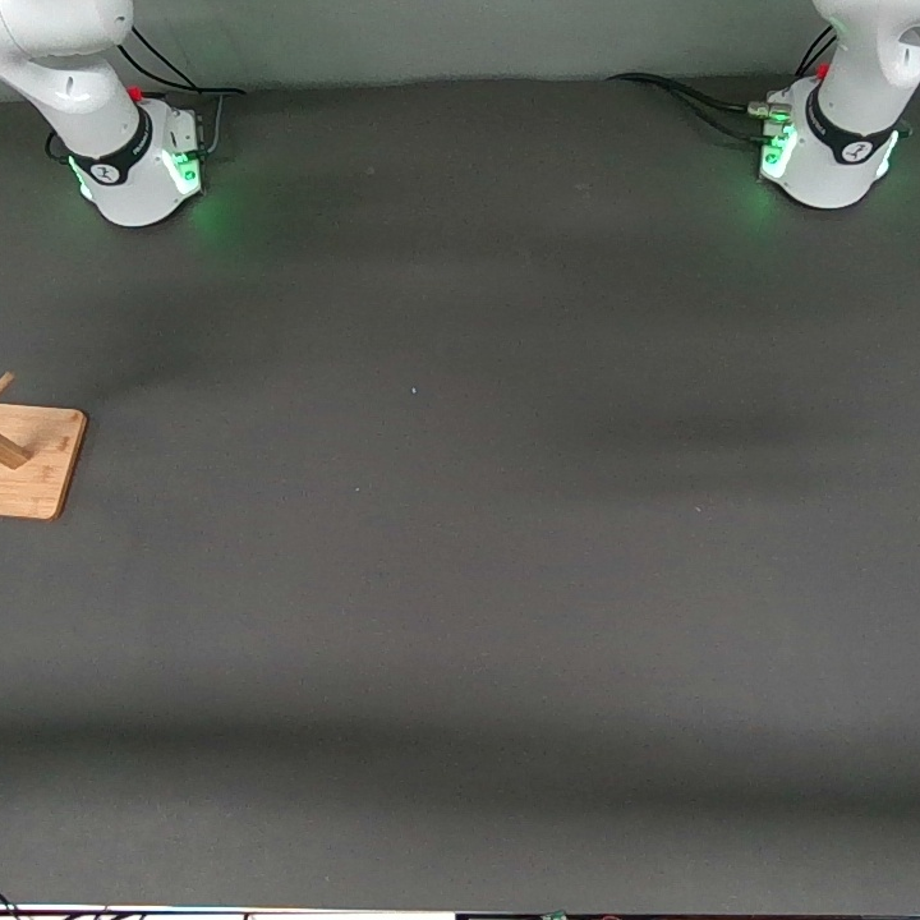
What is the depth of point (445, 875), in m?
0.94
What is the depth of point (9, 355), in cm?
119.7
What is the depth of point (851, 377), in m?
1.13
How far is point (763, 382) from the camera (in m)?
1.13
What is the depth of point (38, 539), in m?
1.10
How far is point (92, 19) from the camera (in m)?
0.94
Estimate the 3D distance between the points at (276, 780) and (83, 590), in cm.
34.9
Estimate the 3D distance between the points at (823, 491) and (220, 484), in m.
0.79
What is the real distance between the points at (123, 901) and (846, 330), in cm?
116.0
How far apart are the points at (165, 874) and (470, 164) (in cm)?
103.8
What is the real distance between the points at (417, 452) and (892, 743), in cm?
67.2
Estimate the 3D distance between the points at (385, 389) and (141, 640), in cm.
45.2
